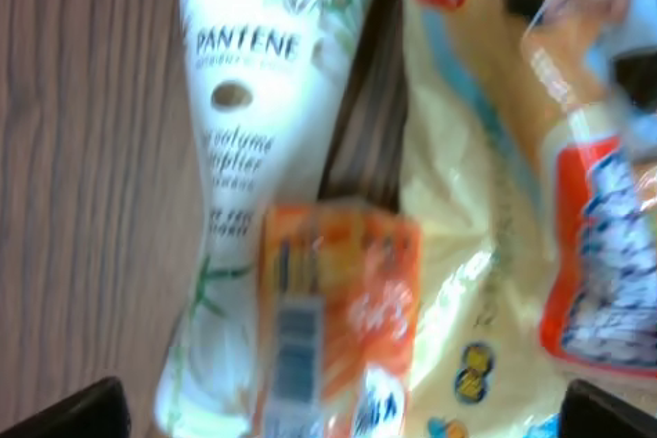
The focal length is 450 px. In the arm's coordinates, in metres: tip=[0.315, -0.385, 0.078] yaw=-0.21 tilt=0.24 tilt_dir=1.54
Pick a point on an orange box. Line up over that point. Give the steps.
Orange box: pixel (367, 325)
Spot straight below the gripper: (346, 344)
Error right in the image ≈ 0.006 m
Error up in the image ≈ 0.002 m
Image right, in the arm's axes = (cos(yaw), sin(yaw)) = (cos(-0.21), sin(-0.21)) = (0.978, -0.208)
Image up, in the arm's axes = (-sin(yaw), cos(yaw)) = (0.208, 0.978)
Move = error right * image right + error up * image up = 0.006 * (0.978, -0.208) + 0.002 * (0.208, 0.978) = (0.006, 0.001) m
Target = tip + move = (0.315, -0.385) + (0.006, 0.001) = (0.321, -0.384) m
Length of the move = sqrt(0.006^2 + 0.001^2) = 0.006 m
Already lined up (within 0.02 m)? 0.006 < 0.02, so yes
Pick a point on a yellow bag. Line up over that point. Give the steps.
Yellow bag: pixel (512, 271)
Spot straight below the gripper: (346, 344)
Error right in the image ≈ 0.054 m
Error up in the image ≈ 0.014 m
Image right, in the arm's axes = (cos(yaw), sin(yaw)) = (cos(-0.21), sin(-0.21)) = (0.978, -0.208)
Image up, in the arm's axes = (-sin(yaw), cos(yaw)) = (0.208, 0.978)
Move = error right * image right + error up * image up = 0.054 * (0.978, -0.208) + 0.014 * (0.208, 0.978) = (0.056, 0.002) m
Target = tip + move = (0.315, -0.385) + (0.056, 0.002) = (0.371, -0.383) m
Length of the move = sqrt(0.056^2 + 0.002^2) = 0.056 m
Already lined up (within 0.02 m)? 0.056 >= 0.02, so no
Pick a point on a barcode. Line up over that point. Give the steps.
Barcode: pixel (298, 332)
Spot straight below the gripper: (346, 344)
Error right in the image ≈ -0.013 m
Error up in the image ≈ 0.004 m
Image right, in the arm's axes = (cos(yaw), sin(yaw)) = (cos(-0.21), sin(-0.21)) = (0.978, -0.208)
Image up, in the arm's axes = (-sin(yaw), cos(yaw)) = (0.208, 0.978)
Move = error right * image right + error up * image up = -0.013 * (0.978, -0.208) + 0.004 * (0.208, 0.978) = (-0.012, 0.007) m
Target = tip + move = (0.315, -0.385) + (-0.012, 0.007) = (0.303, -0.378) m
Length of the move = sqrt((-0.012)^2 + 0.007^2) = 0.014 m
Already lined up (within 0.02 m)? 0.014 < 0.02, so yes
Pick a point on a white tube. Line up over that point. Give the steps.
White tube: pixel (242, 159)
Spot straight below the gripper: (346, 344)
Error right in the image ≈ -0.029 m
Error up in the image ≈ 0.051 m
Image right, in the arm's axes = (cos(yaw), sin(yaw)) = (cos(-0.21), sin(-0.21)) = (0.978, -0.208)
Image up, in the arm's axes = (-sin(yaw), cos(yaw)) = (0.208, 0.978)
Move = error right * image right + error up * image up = -0.029 * (0.978, -0.208) + 0.051 * (0.208, 0.978) = (-0.018, 0.056) m
Target = tip + move = (0.315, -0.385) + (-0.018, 0.056) = (0.297, -0.329) m
Length of the move = sqrt((-0.018)^2 + 0.056^2) = 0.059 m
Already lined up (within 0.02 m)? 0.059 >= 0.02, so no
